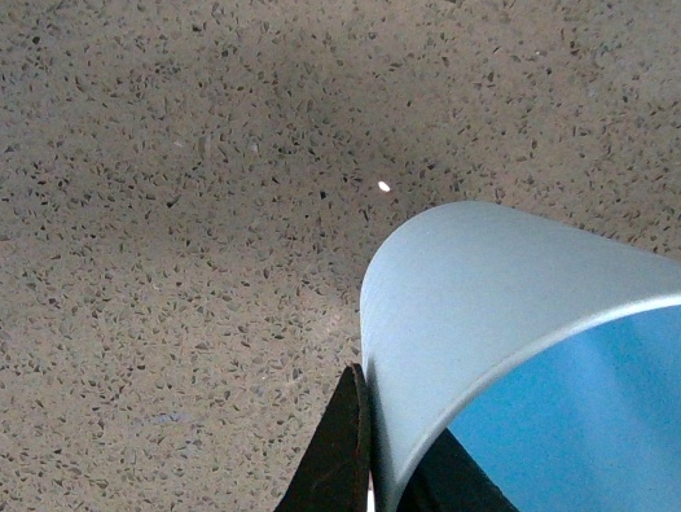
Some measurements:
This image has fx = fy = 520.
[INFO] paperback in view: no
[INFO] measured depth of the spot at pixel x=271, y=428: 18 centimetres
